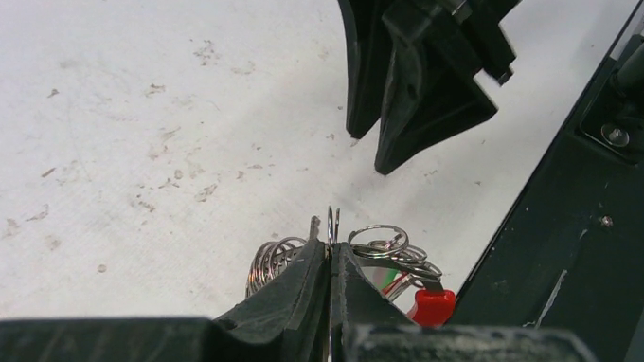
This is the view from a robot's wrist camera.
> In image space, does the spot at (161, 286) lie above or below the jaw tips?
Below
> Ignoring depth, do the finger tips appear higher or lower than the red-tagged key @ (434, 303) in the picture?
Higher
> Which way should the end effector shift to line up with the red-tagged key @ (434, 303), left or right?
Right
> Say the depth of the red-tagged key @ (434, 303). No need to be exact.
7 in
